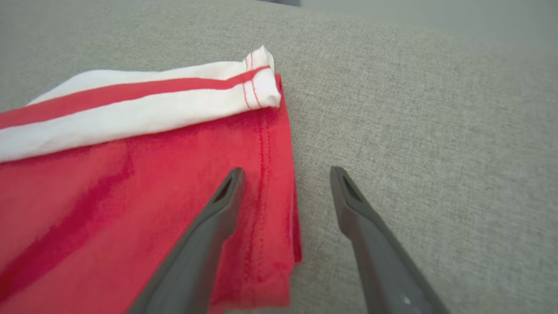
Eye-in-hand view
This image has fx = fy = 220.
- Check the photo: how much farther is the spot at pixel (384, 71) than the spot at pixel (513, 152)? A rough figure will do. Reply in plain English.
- Behind the spot at pixel (513, 152), at a greater camera distance, sits the spot at pixel (384, 71), by 32 mm.
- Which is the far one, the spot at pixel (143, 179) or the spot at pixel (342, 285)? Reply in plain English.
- Of the spot at pixel (143, 179) and the spot at pixel (342, 285), the one farther from the camera is the spot at pixel (143, 179).
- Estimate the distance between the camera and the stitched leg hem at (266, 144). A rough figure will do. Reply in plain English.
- In this image, the depth of the stitched leg hem at (266, 144) is roughly 120 mm.
